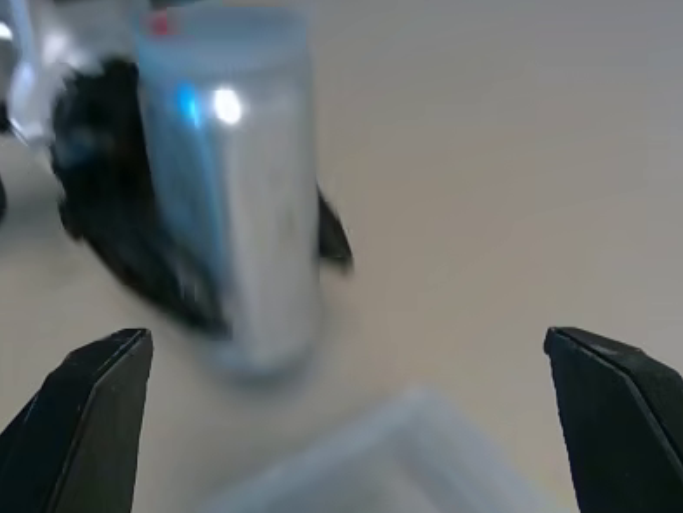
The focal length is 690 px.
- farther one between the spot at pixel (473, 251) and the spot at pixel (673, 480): spot at pixel (473, 251)
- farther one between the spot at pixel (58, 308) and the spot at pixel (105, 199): spot at pixel (58, 308)
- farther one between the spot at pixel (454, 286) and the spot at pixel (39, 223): spot at pixel (39, 223)
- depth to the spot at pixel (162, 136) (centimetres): 21.1
